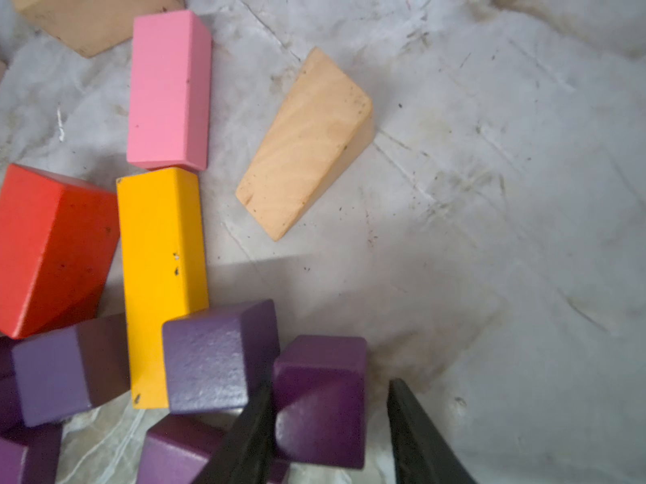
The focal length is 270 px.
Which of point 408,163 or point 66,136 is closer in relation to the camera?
point 408,163

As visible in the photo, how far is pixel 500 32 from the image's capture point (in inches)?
4.11

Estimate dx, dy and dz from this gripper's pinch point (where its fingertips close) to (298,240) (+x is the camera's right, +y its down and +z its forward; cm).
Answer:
(-1.5, -5.0, 2.2)

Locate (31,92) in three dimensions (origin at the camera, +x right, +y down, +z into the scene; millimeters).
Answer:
(-155, -75, 150)

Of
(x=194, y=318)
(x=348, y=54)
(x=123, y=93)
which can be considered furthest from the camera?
(x=123, y=93)

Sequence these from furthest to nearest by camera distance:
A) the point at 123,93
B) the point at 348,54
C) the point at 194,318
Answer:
the point at 123,93 > the point at 348,54 > the point at 194,318

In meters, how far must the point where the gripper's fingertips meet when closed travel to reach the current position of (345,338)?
0.020

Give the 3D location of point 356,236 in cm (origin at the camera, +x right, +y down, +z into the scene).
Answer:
(1.4, -0.2, 11.3)

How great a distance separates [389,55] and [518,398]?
13.5 cm

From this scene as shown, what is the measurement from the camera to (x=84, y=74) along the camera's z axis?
5.67 inches

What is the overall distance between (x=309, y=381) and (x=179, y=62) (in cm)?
12.7

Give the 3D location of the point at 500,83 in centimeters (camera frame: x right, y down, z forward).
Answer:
(7.0, -5.8, 10.4)

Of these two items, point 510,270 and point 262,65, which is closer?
point 510,270

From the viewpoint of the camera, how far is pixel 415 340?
107mm

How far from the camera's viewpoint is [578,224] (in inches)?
3.82

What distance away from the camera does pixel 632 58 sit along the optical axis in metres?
0.095

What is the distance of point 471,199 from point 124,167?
159 millimetres

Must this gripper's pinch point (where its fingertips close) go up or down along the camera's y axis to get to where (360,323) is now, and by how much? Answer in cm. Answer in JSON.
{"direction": "up", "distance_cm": 1.9}

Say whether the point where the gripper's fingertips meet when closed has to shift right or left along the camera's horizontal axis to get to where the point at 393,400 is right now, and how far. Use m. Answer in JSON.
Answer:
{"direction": "right", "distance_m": 0.019}

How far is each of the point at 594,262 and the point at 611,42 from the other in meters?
0.077

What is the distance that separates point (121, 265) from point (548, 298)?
0.601ft

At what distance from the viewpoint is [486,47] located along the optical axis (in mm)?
105

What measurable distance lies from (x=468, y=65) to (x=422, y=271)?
79 millimetres

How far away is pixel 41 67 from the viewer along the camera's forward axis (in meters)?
0.150

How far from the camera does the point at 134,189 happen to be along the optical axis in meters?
0.116

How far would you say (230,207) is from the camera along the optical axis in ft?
0.405
